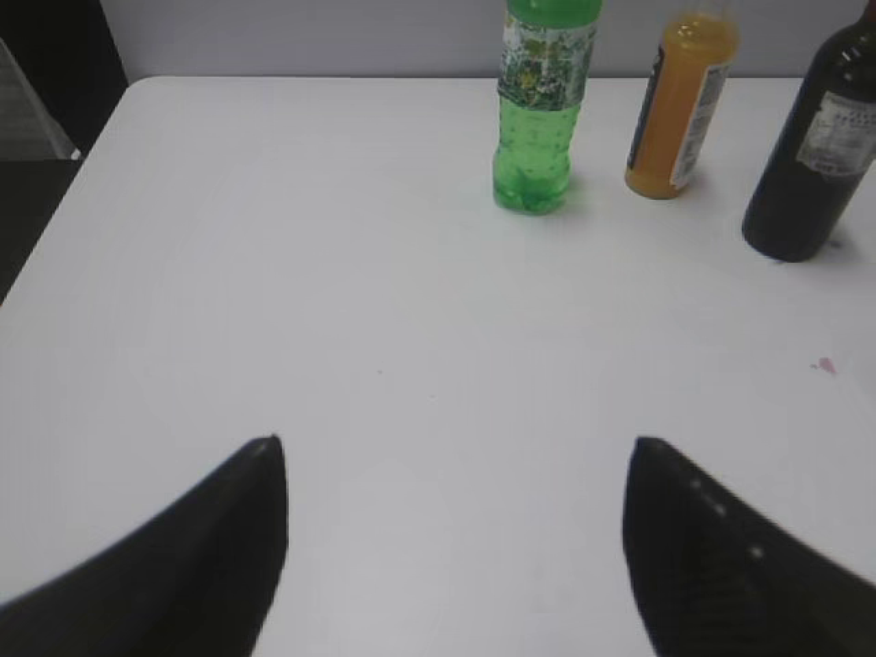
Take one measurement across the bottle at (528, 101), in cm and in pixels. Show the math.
True size ≈ 5.7 cm
Edge pixels: (499, 97), (579, 108)
Apparent size = √((579 - 499)² + (108 - 97)²) = 81 px
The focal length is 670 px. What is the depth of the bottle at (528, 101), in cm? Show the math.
Depth = focal length × true size / apparent size = 670 × 5.7 / 81 = 47.1 cm
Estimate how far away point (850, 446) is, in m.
0.389
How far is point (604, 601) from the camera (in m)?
0.330
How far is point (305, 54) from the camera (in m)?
0.663
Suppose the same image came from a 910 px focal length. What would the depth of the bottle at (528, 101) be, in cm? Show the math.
Depth = focal length × true size / apparent size = 910 × 5.7 / 81 = 64.0 cm
